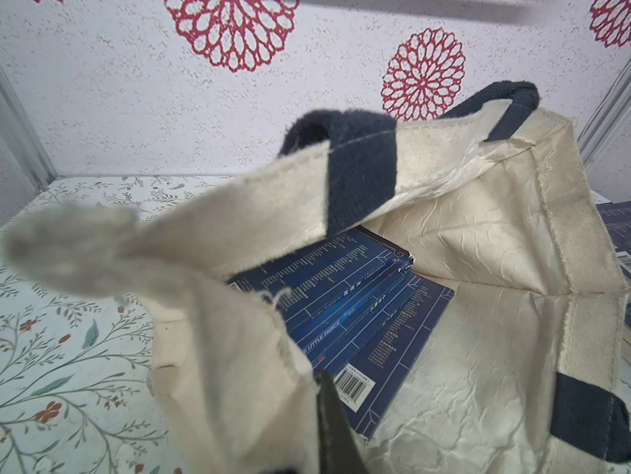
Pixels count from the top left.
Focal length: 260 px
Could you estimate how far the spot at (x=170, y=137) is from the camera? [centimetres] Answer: 52.0 centimetres
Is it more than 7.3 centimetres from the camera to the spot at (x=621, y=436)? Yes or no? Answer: Yes
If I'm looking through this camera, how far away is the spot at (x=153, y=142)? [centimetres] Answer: 52.1 centimetres
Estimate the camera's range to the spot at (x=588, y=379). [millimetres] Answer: 183 millimetres
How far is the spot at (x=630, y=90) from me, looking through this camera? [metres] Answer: 0.560 metres
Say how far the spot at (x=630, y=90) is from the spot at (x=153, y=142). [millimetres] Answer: 1003 millimetres
